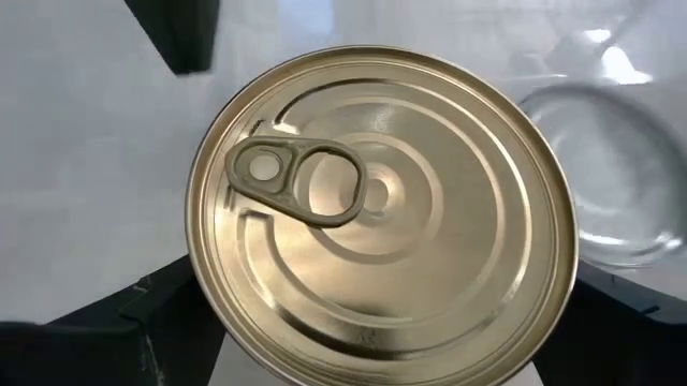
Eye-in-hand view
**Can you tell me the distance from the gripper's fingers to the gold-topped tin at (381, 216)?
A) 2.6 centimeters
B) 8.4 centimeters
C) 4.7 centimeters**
A)

